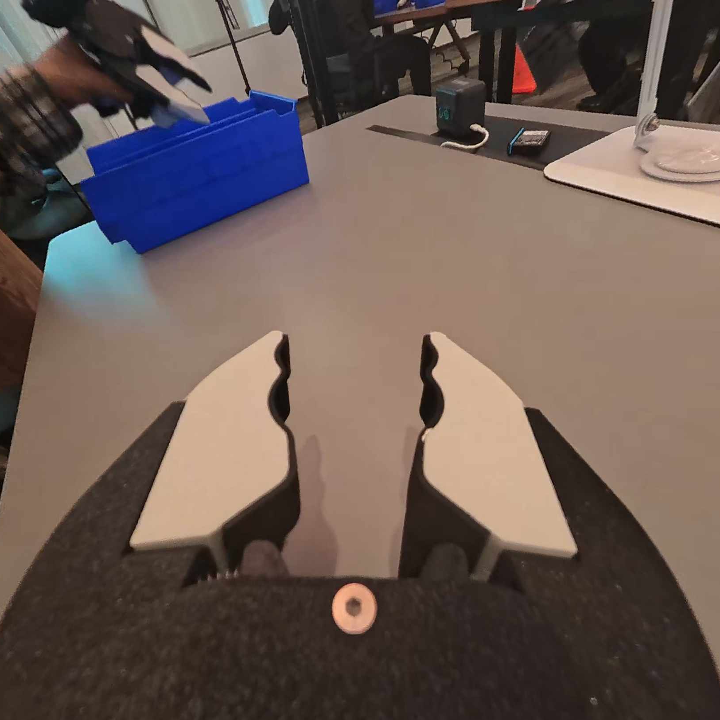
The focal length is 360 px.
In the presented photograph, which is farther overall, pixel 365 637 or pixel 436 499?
pixel 436 499

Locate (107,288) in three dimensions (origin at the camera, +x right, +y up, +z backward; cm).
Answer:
(-31.2, 8.9, -43.7)

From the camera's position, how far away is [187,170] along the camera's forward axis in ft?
1.462

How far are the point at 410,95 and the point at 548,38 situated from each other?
2.230m

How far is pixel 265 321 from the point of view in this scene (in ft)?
1.066

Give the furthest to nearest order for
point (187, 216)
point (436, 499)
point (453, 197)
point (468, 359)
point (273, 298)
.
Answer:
point (187, 216) → point (453, 197) → point (273, 298) → point (468, 359) → point (436, 499)

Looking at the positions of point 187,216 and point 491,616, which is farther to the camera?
point 187,216

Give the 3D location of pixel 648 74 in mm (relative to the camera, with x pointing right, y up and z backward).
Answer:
(279, 278, -349)

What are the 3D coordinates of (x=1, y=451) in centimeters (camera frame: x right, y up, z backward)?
(-32.7, -8.3, -32.2)

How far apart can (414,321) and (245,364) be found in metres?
0.198

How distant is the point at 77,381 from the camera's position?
0.321 m

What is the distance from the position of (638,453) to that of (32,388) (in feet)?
1.536

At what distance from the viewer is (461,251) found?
1.104ft

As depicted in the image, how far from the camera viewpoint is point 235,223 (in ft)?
1.613

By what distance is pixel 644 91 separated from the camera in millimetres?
361

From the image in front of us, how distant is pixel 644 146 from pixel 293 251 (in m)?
0.396

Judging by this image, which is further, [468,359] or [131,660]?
[468,359]

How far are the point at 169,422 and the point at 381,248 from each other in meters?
0.322

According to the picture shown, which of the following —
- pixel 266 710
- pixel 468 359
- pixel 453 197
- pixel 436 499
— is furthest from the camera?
pixel 453 197

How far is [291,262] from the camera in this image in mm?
389

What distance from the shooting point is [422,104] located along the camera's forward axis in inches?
27.65

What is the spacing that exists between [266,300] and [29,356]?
256 mm

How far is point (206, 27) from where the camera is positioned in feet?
12.899
